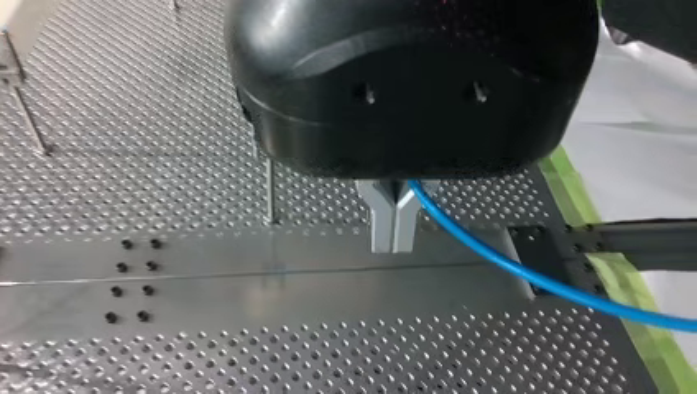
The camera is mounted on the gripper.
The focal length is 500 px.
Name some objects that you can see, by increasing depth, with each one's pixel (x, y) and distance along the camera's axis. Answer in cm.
green tape: [658, 348]; 52.1 cm
metal rod: [270, 220]; 59.6 cm
metal rod: [40, 145]; 62.0 cm

